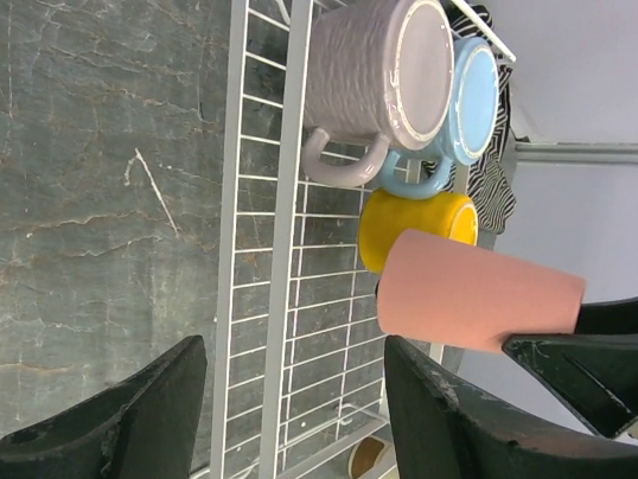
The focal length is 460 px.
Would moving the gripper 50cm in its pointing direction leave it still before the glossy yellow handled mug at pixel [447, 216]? No
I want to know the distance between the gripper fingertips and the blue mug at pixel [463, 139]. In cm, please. Roughly 30.1cm
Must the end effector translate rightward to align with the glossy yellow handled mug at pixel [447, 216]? Yes
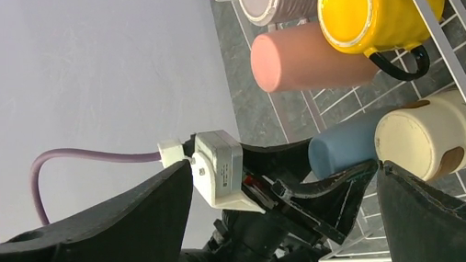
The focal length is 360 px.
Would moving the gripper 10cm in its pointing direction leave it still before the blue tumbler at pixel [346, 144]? Yes
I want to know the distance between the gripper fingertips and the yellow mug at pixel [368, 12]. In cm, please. Roughly 19.8cm
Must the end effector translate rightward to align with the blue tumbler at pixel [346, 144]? Yes
